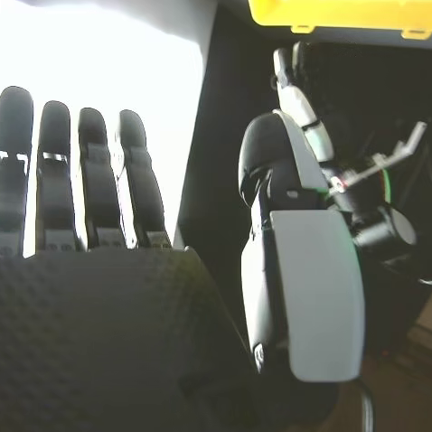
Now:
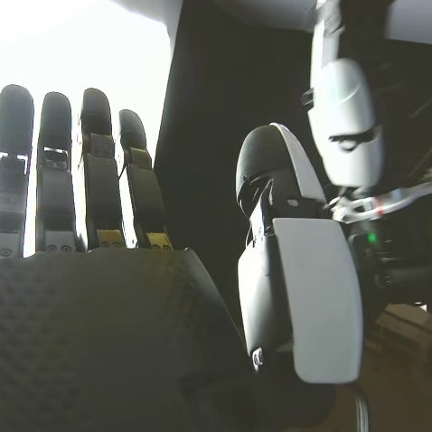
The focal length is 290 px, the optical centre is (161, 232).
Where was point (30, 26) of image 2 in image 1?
[73, 52]
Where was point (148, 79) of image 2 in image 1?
[179, 97]
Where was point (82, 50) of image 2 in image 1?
[119, 72]
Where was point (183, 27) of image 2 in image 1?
[211, 47]
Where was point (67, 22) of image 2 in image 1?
[106, 46]
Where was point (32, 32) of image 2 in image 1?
[75, 57]
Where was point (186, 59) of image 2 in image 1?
[215, 76]
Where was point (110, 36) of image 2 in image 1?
[145, 58]
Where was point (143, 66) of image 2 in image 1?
[174, 85]
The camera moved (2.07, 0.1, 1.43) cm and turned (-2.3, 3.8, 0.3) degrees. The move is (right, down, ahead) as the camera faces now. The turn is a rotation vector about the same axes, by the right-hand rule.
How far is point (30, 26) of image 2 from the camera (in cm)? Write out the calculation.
In image 1: (73, 52)
Lens distortion: too large to triangulate
Estimated depth: about 36.1 cm
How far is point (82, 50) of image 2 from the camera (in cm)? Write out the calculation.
In image 1: (119, 72)
Lens distortion: too large to triangulate
Estimated depth: about 42.3 cm
